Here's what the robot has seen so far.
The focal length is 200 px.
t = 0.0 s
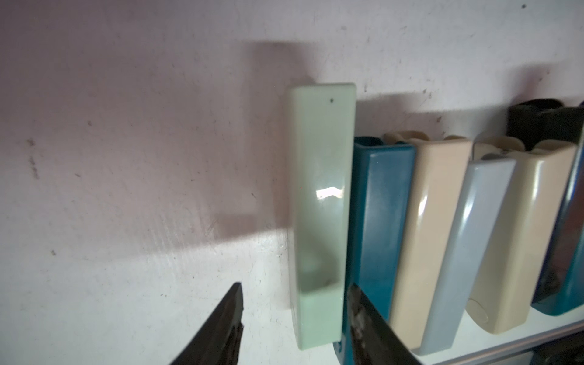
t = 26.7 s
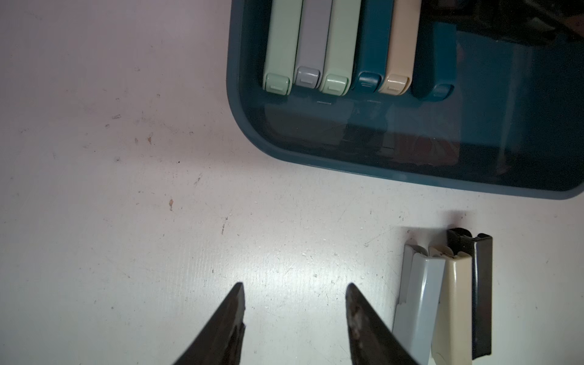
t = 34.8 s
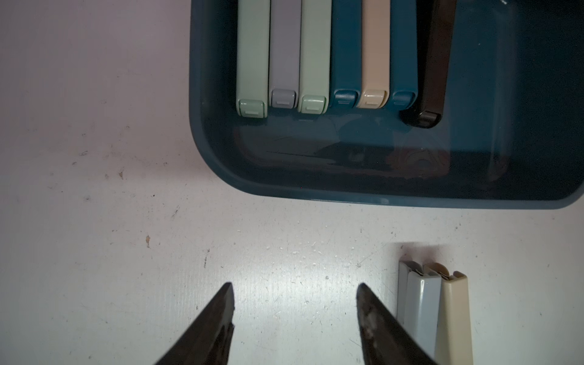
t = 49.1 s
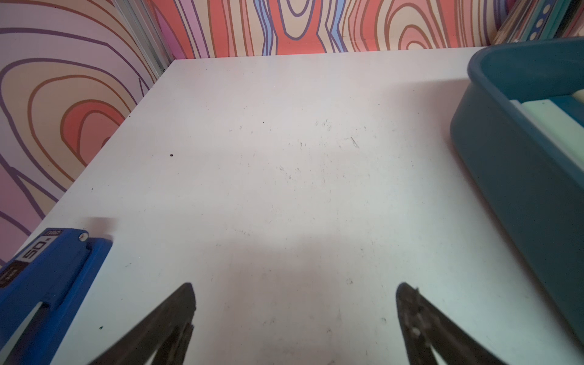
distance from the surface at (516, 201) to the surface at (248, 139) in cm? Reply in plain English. Roughly 23.9 cm in a straight line.
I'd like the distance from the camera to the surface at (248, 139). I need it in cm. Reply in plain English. About 24.7 cm from the camera.
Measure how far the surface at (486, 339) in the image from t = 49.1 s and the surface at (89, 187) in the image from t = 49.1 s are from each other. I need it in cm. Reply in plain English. 36.0 cm or so.
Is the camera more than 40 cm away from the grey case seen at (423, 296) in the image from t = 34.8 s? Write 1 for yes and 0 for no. 0
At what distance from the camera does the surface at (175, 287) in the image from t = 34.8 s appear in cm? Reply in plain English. About 19.7 cm.
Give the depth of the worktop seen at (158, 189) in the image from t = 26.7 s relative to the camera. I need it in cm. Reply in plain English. Its depth is about 20.2 cm.
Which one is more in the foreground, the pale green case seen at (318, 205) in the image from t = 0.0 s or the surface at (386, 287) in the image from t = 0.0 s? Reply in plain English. The pale green case seen at (318, 205) in the image from t = 0.0 s is closer to the camera.
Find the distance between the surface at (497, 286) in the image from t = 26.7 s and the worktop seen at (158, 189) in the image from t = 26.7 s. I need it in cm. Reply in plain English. About 42.2 cm apart.
